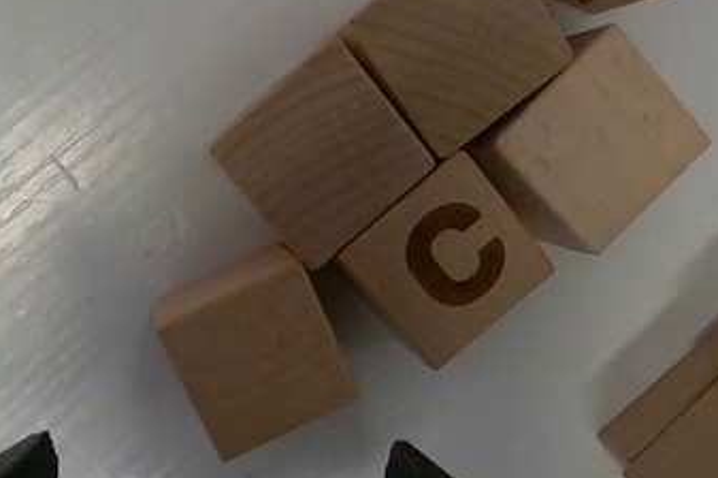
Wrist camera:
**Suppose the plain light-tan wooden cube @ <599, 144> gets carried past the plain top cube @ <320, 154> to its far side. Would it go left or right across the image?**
left

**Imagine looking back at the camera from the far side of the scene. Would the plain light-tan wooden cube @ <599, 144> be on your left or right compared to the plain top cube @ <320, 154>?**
left

